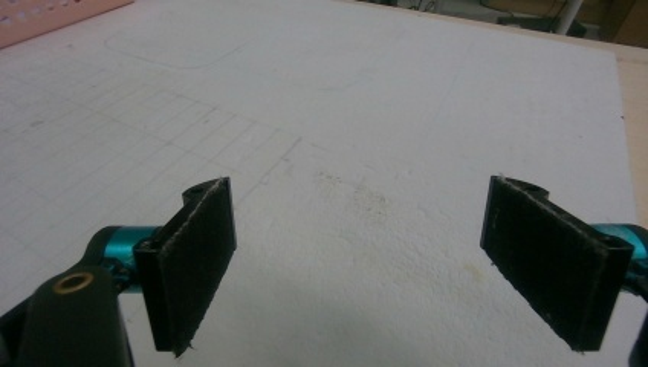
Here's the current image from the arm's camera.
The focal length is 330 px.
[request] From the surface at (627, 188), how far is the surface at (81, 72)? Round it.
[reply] About 42 centimeters
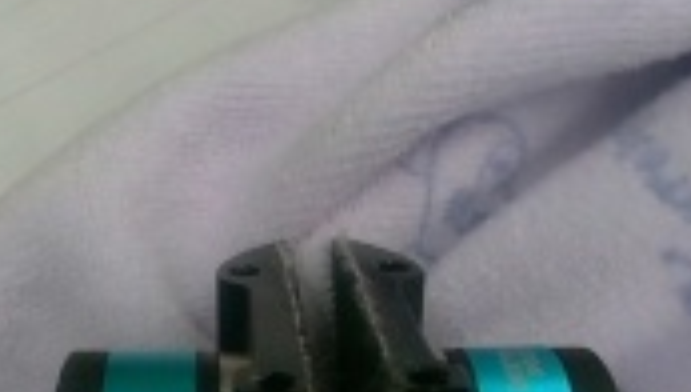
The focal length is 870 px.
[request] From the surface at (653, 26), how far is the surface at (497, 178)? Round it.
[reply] About 3 centimeters
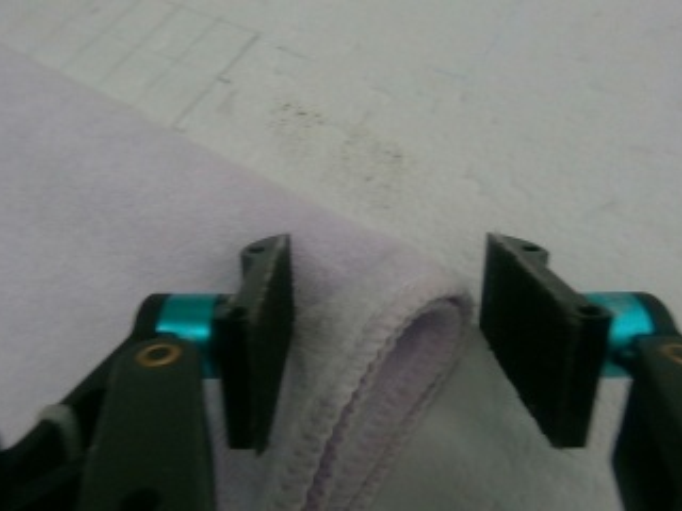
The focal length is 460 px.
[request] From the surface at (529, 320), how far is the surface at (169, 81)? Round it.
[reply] About 14 centimeters
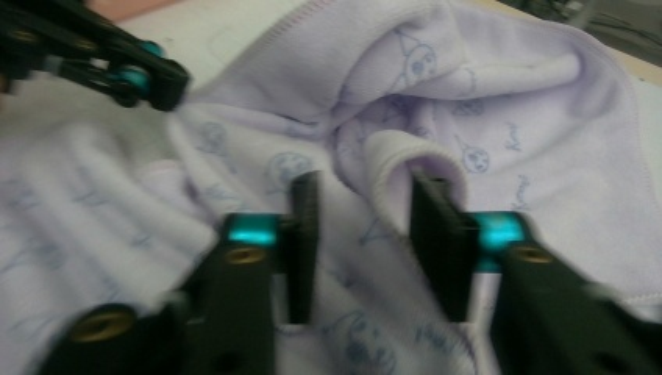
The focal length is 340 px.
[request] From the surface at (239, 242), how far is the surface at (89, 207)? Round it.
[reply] About 15 centimeters
